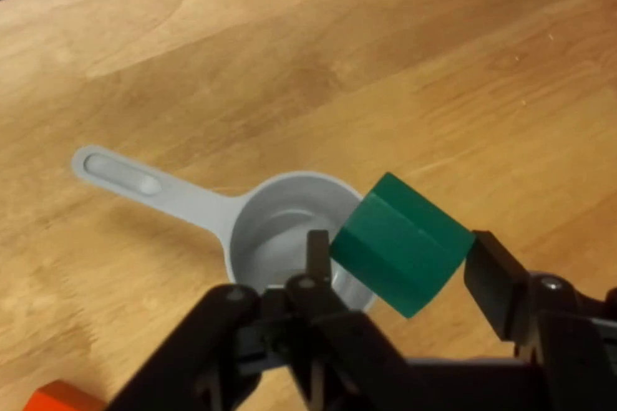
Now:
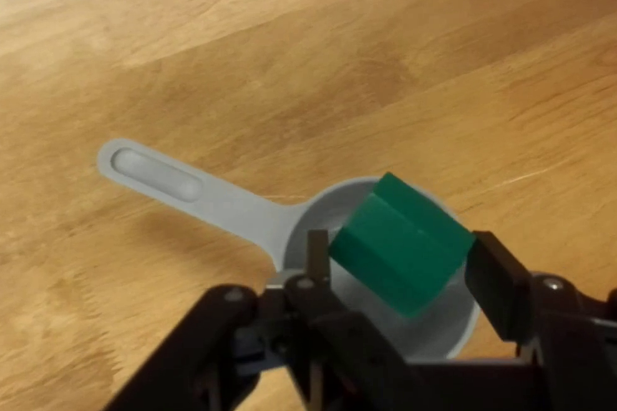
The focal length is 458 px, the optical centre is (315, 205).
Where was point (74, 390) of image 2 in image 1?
[58, 357]
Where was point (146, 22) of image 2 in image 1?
[104, 37]
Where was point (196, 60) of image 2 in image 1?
[150, 71]
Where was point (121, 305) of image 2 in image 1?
[95, 285]
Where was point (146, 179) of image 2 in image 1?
[114, 179]
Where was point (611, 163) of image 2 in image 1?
[503, 152]
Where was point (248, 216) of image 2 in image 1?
[200, 206]
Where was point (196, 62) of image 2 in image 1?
[151, 73]
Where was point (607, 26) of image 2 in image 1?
[502, 36]
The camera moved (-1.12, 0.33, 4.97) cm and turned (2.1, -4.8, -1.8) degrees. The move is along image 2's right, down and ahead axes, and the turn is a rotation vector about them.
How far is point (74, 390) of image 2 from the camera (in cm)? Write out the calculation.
Same point in image 1: (58, 357)
Lens distortion: small
With the camera's turn undone = (58, 357) rotated by (-2.1, 4.8, 1.8) degrees = (99, 362)
Parallax in y = 362 - 390 = -28 px
Pixels from centre = 362 - 205 = 157 px
Depth = (focal length * move down - pixels from centre * move ahead) / parallax = (458 * 0.33 - 157 * 4.97) / (-28) = (151.14 - 780.29) / (-28) = -629.15 / (-28) = 22.5 cm
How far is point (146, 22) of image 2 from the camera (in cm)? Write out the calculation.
Same point in image 1: (104, 37)
Lens distortion: small
With the camera's turn undone = (104, 37) rotated by (-2.1, 4.8, 1.8) degrees = (156, 55)
Parallax in y = 55 - 22 = 33 px
Pixels from centre = 55 - 205 = -150 px
Depth = (focal length * move down - pixels from centre * move ahead) / parallax = (458 * 0.33 - (-150) * 4.97) / 33 = (151.14 - (-745.5)) / 33 = 896.64 / 33 = 27.2 cm
